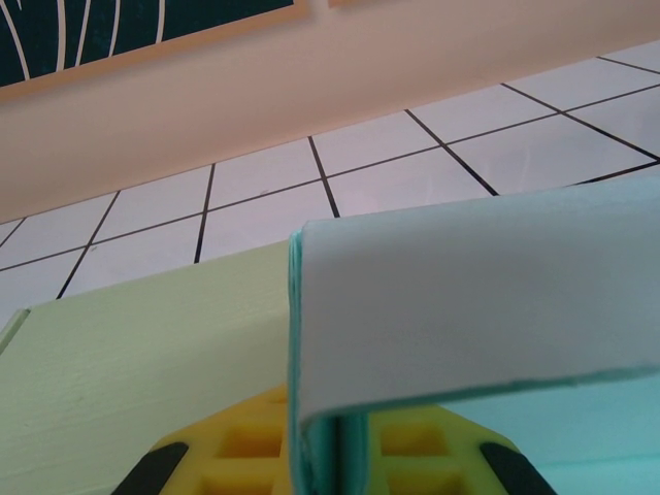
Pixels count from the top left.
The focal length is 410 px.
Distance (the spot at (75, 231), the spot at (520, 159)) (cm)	36.8
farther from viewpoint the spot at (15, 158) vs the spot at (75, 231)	spot at (15, 158)
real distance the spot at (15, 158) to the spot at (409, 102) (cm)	40.9
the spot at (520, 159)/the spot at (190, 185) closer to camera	spot at (520, 159)
